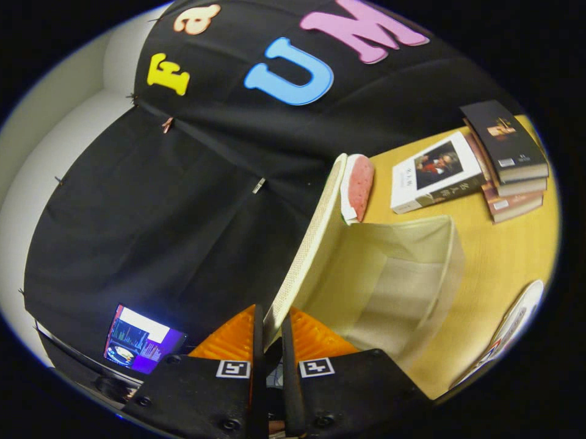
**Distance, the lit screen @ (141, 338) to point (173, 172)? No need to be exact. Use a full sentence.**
The lit screen @ (141, 338) and point (173, 172) sit about 1010 mm from each other.

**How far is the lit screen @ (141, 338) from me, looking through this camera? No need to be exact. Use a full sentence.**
The lit screen @ (141, 338) lies at roughly 516 mm from the camera.

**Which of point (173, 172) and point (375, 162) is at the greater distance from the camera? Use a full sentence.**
Between point (375, 162) and point (173, 172), the one that lies farther from the camera is point (173, 172).

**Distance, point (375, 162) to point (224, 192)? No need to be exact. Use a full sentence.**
Point (375, 162) and point (224, 192) are 805 mm apart.

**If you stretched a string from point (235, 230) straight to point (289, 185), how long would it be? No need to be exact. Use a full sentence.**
The 3D distance between point (235, 230) and point (289, 185) comes to 442 mm.

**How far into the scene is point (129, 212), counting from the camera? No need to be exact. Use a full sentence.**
In this image, the depth of point (129, 212) is roughly 789 mm.

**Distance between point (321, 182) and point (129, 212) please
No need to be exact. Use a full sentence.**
The distance of point (321, 182) from point (129, 212) is about 1071 mm.

